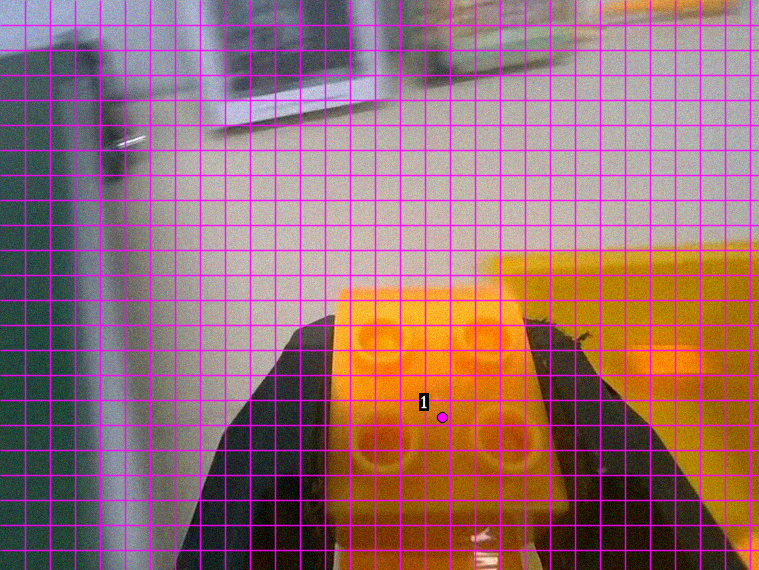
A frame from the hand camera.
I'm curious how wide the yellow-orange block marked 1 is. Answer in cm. Close to 3.2 centimetres.
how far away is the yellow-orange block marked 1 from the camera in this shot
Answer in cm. It's 6.9 centimetres away.
